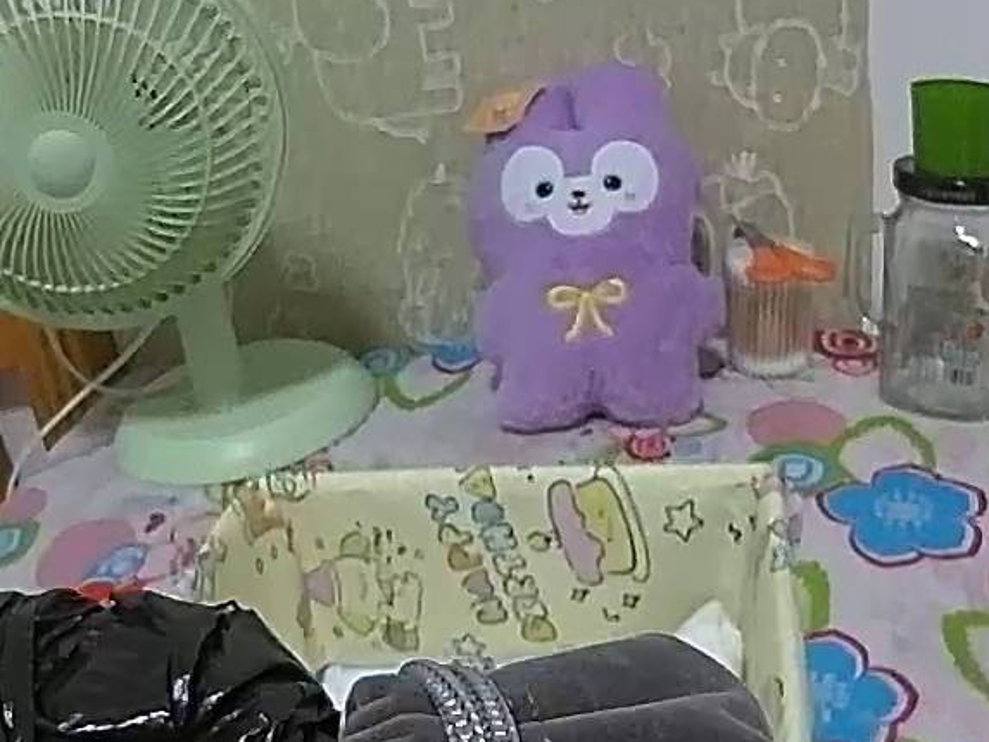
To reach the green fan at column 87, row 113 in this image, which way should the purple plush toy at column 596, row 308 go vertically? Up.
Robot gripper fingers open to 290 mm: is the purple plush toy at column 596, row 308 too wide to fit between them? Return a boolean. False
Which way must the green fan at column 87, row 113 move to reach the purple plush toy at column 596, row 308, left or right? Right.
